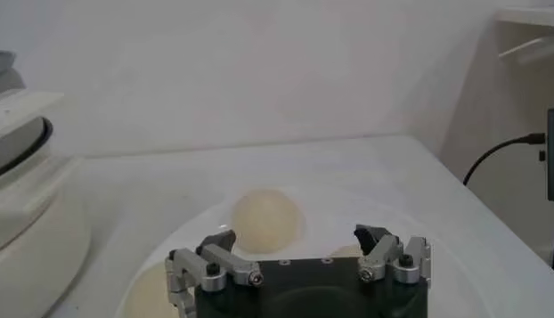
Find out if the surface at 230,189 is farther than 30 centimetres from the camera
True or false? true
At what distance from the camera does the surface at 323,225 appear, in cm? 36.5
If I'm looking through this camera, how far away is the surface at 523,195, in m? 0.544
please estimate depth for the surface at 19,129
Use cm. 24.8
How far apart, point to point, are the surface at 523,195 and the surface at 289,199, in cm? 46.6
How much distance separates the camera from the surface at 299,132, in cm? 57.5
